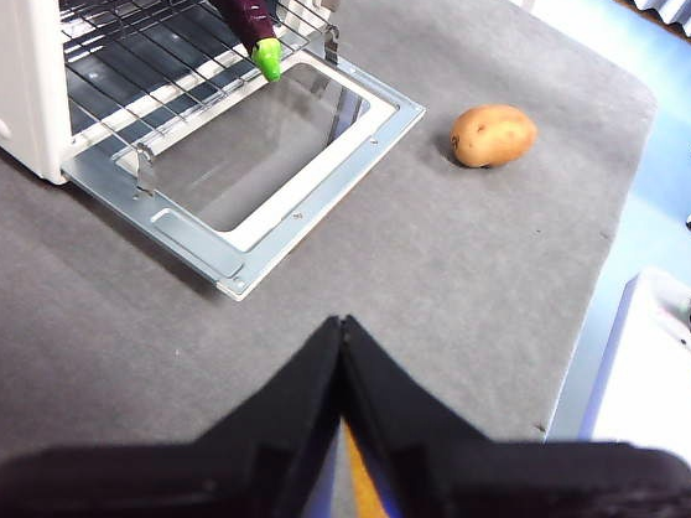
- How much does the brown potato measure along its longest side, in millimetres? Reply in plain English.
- Around 91 mm, longest side.
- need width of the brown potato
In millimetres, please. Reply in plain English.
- I'd put it at 63 mm.
